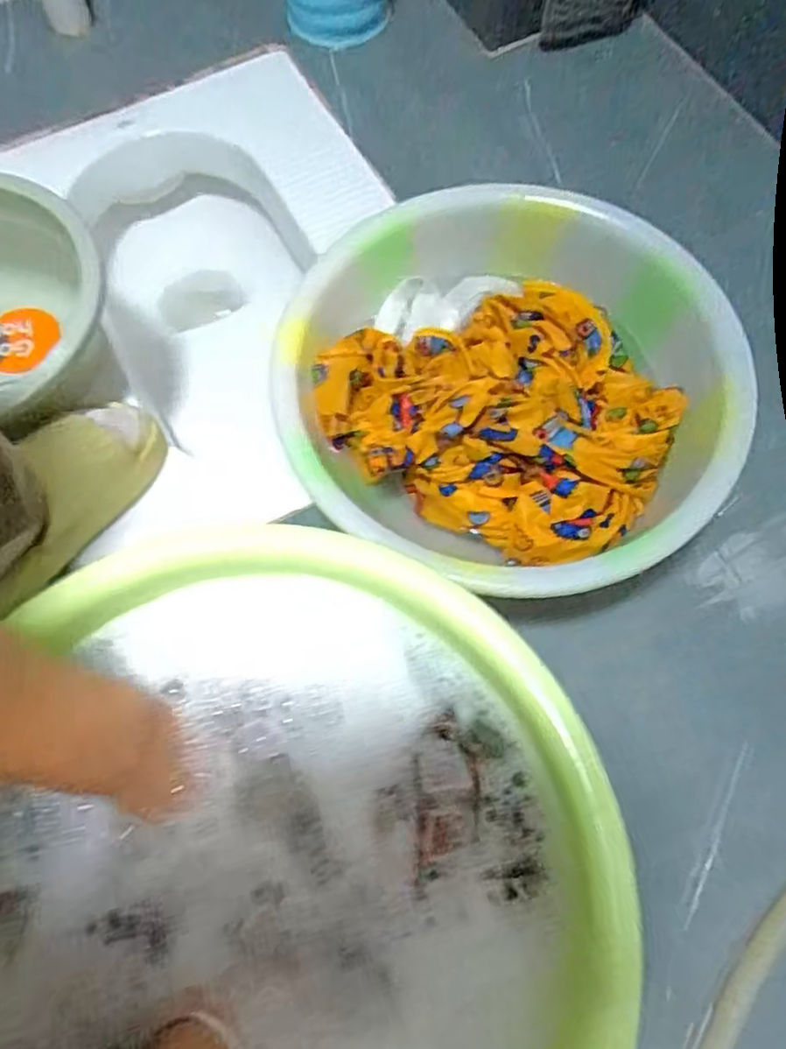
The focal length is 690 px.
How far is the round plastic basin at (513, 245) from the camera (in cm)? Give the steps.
Endpoints: (269, 388), (757, 388)
True size ~ 41.0 cm
Size in the image = 757 - 269 = 488 px
Depth = focal length * true size / size in the image = 690 * 41.0 / 488 = 58.0 cm
